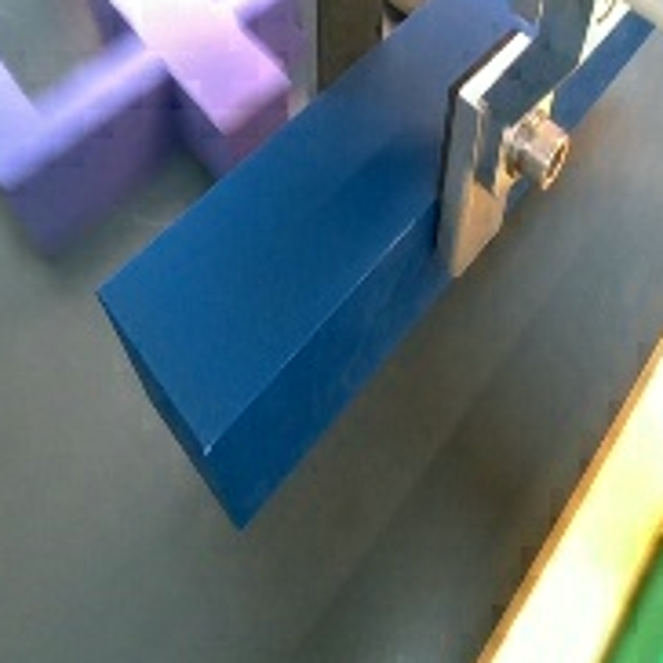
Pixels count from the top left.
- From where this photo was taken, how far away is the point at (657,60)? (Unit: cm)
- Close to 25.0cm.
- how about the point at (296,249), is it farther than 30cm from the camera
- nope
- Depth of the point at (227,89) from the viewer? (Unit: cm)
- 20.0cm from the camera.
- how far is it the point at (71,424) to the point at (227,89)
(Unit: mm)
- They're about 98mm apart.
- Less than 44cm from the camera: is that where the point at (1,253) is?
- yep
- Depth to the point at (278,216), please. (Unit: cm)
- 13.4cm from the camera.
